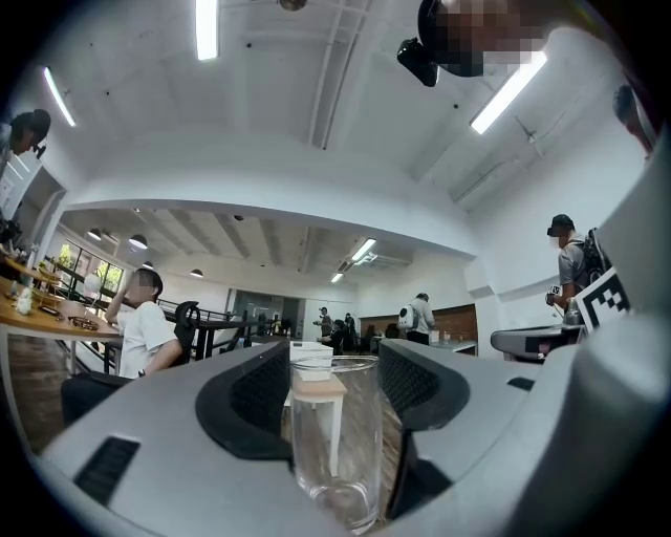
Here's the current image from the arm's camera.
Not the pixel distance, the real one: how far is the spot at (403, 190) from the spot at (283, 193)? 5.7 feet
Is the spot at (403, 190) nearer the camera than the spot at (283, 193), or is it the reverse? The spot at (283, 193)
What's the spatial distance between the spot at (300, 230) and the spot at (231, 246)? 11.6 feet
